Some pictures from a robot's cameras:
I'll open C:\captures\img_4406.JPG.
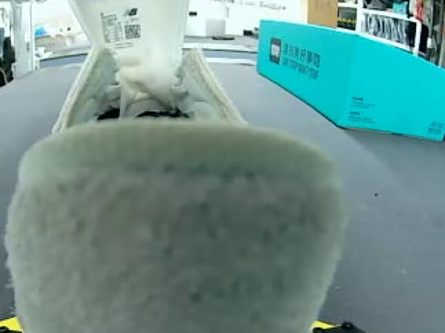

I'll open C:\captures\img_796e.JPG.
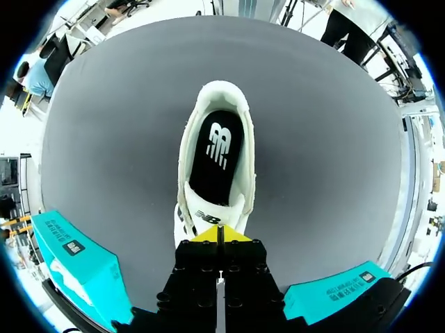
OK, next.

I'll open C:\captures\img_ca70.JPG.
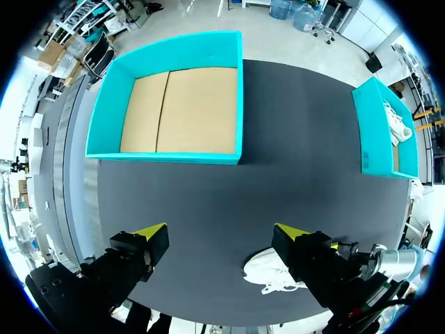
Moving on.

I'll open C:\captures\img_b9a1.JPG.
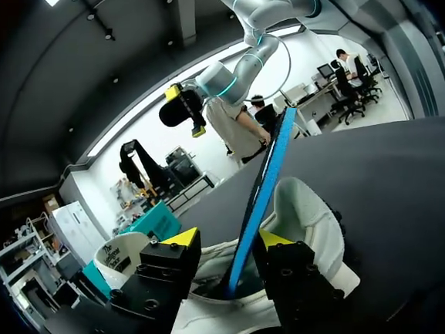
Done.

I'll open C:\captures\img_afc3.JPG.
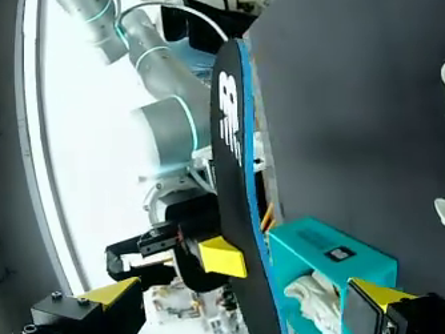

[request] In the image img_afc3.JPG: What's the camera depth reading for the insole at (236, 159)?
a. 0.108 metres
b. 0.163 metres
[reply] b. 0.163 metres
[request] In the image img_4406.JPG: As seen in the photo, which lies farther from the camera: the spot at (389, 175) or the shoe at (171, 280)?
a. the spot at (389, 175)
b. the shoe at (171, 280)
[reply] a. the spot at (389, 175)
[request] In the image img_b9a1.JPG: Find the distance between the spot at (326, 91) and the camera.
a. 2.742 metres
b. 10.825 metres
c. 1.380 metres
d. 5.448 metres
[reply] a. 2.742 metres
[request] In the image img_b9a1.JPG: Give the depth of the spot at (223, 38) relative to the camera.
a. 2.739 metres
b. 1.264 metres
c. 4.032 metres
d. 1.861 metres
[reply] a. 2.739 metres
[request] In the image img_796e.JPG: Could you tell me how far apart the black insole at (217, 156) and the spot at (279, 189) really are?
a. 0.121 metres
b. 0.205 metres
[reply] a. 0.121 metres
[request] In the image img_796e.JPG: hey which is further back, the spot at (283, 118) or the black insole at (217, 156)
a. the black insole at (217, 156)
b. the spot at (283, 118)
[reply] b. the spot at (283, 118)
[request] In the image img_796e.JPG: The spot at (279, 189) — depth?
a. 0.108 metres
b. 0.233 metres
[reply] b. 0.233 metres
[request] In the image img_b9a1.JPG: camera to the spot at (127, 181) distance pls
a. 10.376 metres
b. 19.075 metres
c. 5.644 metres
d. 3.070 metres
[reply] d. 3.070 metres
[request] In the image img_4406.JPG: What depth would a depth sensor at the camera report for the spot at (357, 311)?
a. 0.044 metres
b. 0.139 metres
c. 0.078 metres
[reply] b. 0.139 metres
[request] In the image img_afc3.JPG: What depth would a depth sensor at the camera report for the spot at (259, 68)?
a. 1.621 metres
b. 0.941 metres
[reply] b. 0.941 metres
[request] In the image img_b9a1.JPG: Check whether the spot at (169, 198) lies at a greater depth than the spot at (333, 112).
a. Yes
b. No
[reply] b. No
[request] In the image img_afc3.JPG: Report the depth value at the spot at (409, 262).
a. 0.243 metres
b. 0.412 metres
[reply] b. 0.412 metres
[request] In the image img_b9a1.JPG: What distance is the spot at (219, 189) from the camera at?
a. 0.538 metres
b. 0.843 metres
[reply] b. 0.843 metres
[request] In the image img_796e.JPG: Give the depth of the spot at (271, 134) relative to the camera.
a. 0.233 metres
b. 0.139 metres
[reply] a. 0.233 metres
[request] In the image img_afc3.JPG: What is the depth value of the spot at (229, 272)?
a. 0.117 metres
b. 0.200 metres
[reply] b. 0.200 metres
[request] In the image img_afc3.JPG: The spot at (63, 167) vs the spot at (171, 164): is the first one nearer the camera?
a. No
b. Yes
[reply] a. No
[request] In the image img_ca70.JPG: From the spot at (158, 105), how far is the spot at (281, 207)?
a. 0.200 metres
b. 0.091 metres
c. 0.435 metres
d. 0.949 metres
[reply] c. 0.435 metres
